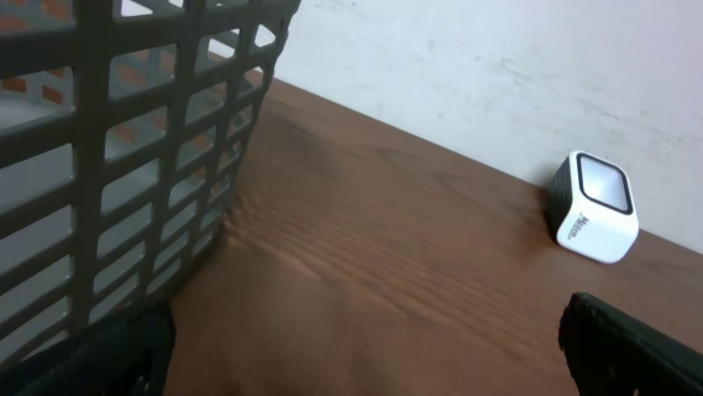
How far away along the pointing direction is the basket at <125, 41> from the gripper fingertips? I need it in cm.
4.0 centimeters
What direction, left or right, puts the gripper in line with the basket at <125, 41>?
left
